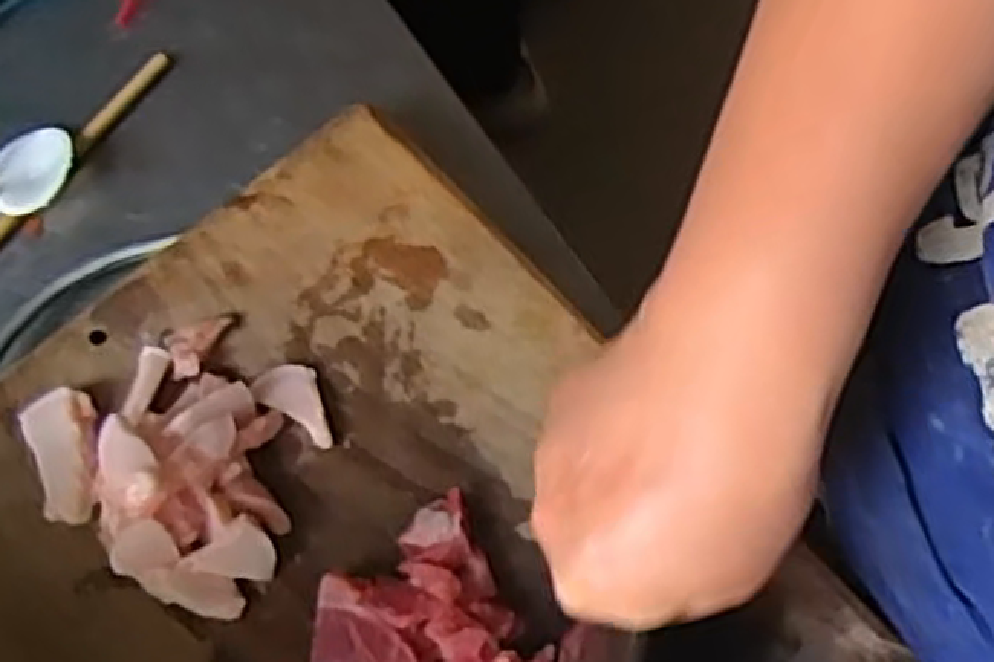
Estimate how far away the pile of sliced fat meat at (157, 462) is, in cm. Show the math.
Endpoints: (20, 412), (271, 580)
True span ≈ 11.9 cm
Span in the image = sqrt((271 - 20)^2 + (580 - 412)^2) = 302 px
Focal length ≈ 1160 px
Depth = focal length * true span / span in the image = 1160 * 11.9 / 302 = 45.7 cm
